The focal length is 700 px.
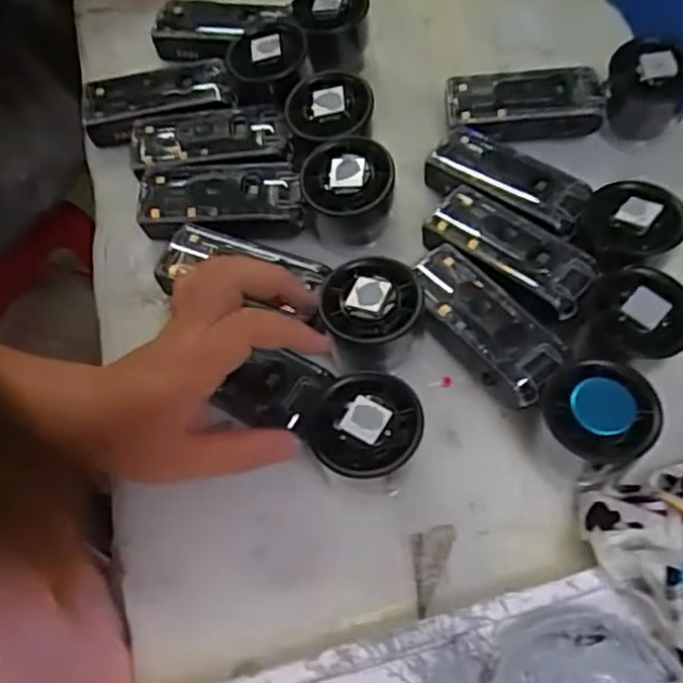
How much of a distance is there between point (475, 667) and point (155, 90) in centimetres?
42.7

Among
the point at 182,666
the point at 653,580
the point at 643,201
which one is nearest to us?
the point at 653,580

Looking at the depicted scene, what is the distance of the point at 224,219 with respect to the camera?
1.467 feet

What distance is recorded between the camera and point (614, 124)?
1.659ft

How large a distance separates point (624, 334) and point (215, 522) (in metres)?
0.249

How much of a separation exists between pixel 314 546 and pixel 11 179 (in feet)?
1.823

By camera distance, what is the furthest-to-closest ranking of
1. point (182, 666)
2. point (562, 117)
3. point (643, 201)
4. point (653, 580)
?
point (562, 117) → point (643, 201) → point (182, 666) → point (653, 580)

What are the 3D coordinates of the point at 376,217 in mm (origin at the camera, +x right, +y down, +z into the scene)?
(23, -81, 457)

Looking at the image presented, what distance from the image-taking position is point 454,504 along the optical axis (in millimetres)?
386

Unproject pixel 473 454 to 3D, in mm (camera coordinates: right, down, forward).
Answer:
(76, 65, 402)

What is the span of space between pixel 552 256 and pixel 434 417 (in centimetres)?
12.2

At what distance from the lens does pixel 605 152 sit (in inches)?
20.65

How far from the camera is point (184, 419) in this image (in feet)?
1.093

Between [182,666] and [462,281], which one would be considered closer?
[182,666]

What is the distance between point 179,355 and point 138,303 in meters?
0.141

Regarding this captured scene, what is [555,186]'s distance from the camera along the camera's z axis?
0.459 m

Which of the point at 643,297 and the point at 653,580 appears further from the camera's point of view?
the point at 643,297

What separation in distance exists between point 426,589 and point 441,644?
0.032 m

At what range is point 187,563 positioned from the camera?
14.98 inches

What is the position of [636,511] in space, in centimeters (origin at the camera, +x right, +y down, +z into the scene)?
(15.5, 9.0, 36.7)

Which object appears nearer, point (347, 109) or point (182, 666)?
point (182, 666)

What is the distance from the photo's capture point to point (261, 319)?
0.318 metres

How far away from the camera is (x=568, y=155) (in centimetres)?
52.5
